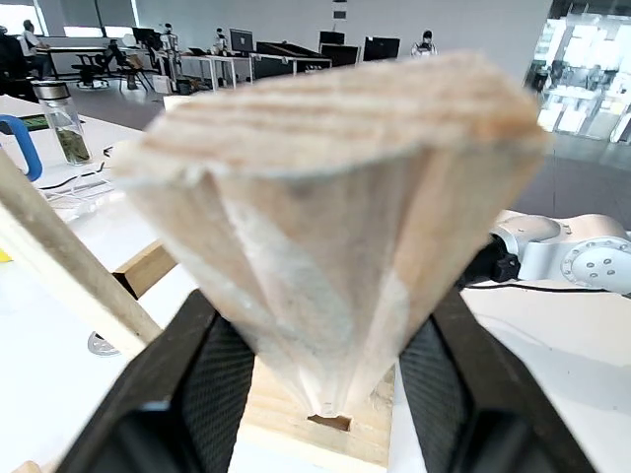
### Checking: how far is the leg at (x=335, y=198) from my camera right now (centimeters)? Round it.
5

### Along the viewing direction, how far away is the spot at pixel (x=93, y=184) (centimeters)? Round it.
66

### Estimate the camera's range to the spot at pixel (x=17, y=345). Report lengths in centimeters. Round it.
32

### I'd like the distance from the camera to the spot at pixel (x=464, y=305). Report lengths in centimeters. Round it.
7

